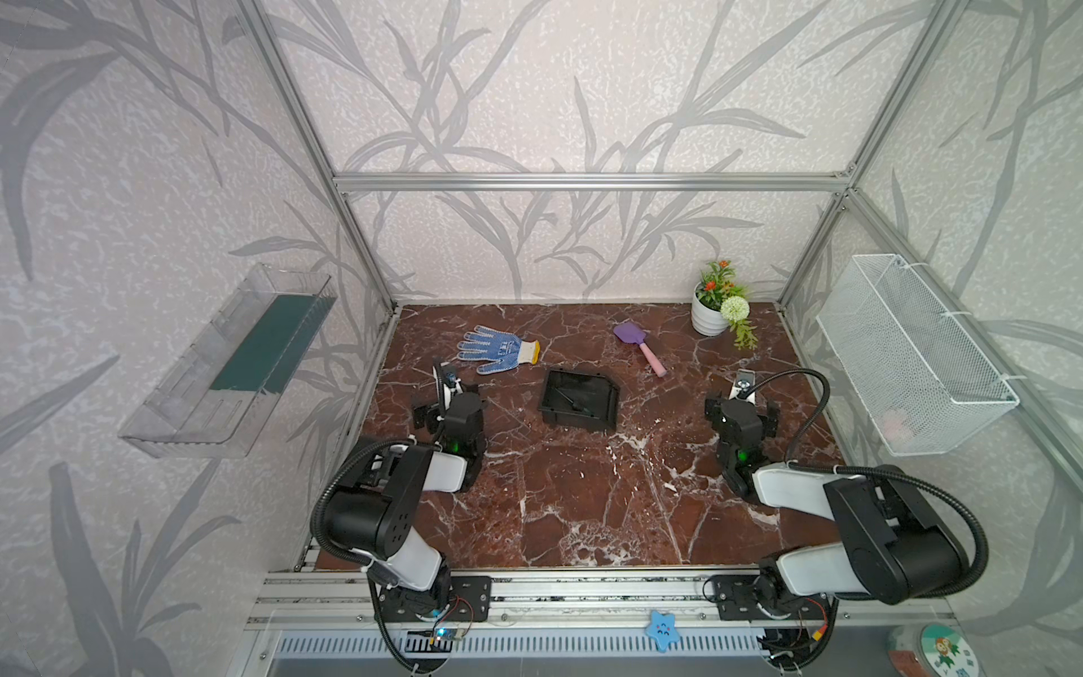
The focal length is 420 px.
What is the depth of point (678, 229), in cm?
110.0
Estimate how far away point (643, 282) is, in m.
1.23
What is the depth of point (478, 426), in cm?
74.6
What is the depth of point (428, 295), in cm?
125.8
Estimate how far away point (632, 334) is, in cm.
114.8
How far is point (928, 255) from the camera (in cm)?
79.2
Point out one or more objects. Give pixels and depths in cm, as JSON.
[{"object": "potted artificial flower plant", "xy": [722, 304], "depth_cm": 103.8}, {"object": "purple pink toy spatula", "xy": [626, 330], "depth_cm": 116.9}, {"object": "white wire mesh basket", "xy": [919, 376], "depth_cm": 65.6}, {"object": "blue white work glove", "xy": [501, 351], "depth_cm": 111.7}]
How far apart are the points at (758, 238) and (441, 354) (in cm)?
91.0
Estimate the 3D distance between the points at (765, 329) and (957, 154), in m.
0.56
